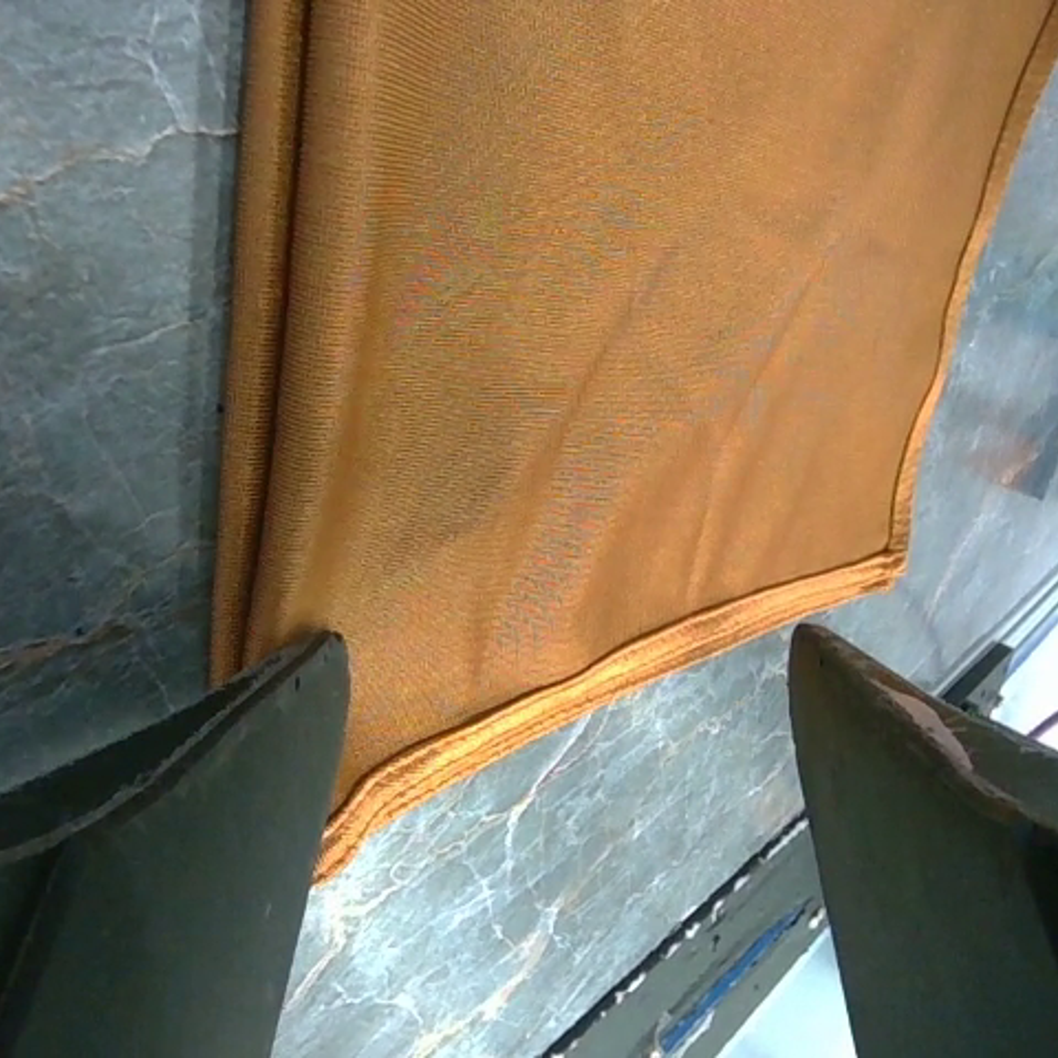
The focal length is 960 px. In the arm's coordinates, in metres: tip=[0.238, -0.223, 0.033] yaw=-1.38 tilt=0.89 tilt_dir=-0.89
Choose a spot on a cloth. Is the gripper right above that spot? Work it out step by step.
Cloth: pixel (616, 214)
Where the gripper would land: (444, 589)
Gap right in the image ≈ 0.041 m
Gap up in the image ≈ 0.056 m
Image right, in the arm's axes = (cos(yaw), sin(yaw)) = (cos(-1.38), sin(-1.38)) = (0.190, -0.982)
Image up, in the arm's axes = (-sin(yaw), cos(yaw)) = (0.982, 0.190)
Move = gap right × image right + gap up × image up = 0.041 × (0.190, -0.982) + 0.056 × (0.982, 0.190) = (0.063, -0.030) m
Target = tip + move = (0.238, -0.223) + (0.063, -0.030) = (0.301, -0.253) m
Distance to move = √(0.063² + (-0.030)²) = 0.070 m
Lined up (within 0.02 m)? 0.070 ≥ 0.02, so no
